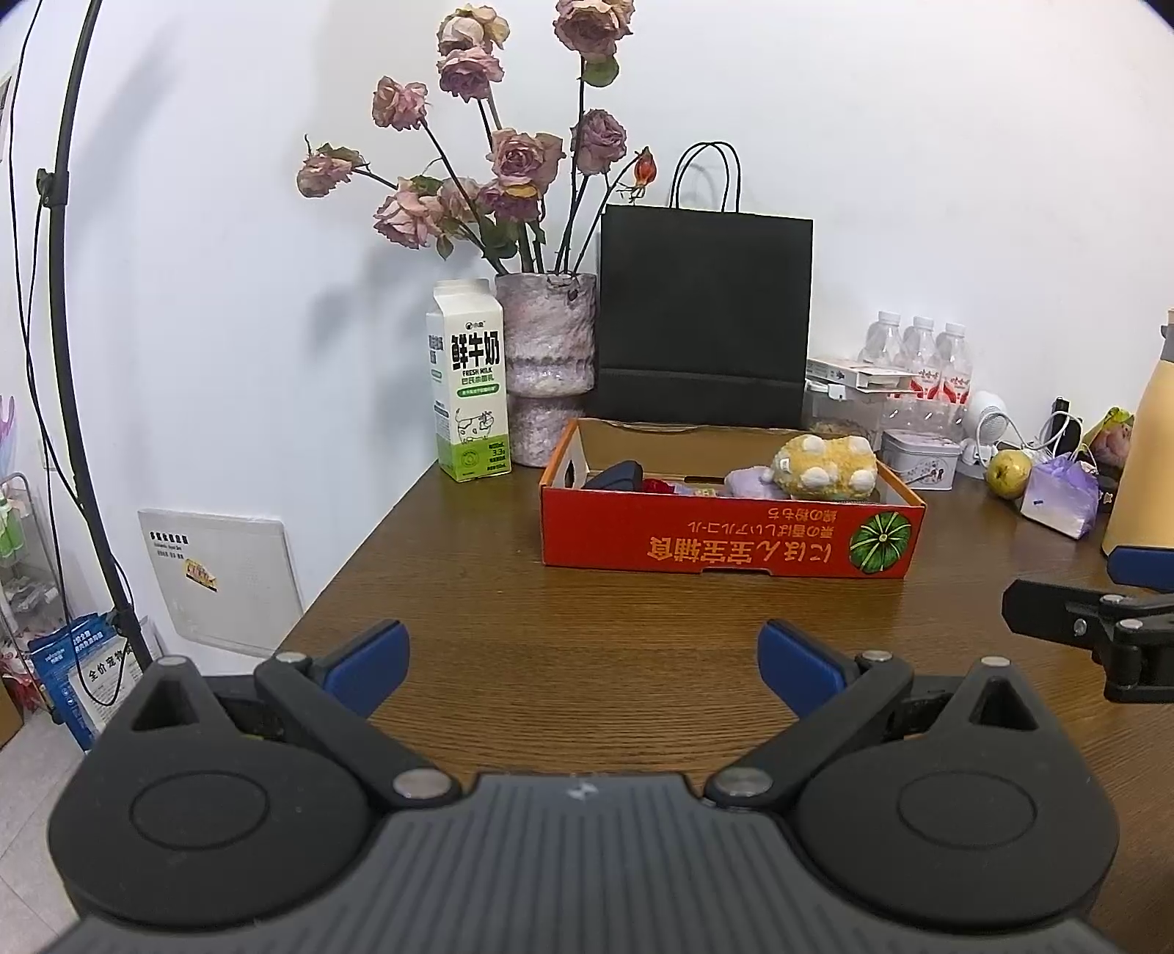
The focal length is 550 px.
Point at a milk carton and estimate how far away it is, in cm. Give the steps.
Position in the image: (469, 382)
Edge pixels: (462, 280), (473, 479)
Size in the image = sqrt((473 - 462)^2 + (479 - 280)^2) = 199 px
True size ≈ 23.6 cm
Distance = focal length * true size / size in the image = 550 * 23.6 / 199 = 65.2 cm
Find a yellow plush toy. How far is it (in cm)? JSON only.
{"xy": [825, 466], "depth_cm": 43.7}
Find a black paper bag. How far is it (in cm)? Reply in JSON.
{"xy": [704, 315], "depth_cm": 61.1}
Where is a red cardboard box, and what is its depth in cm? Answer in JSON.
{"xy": [726, 543], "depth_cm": 42.6}
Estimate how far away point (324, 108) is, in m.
0.619
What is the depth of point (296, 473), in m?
0.840
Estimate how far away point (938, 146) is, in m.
0.576
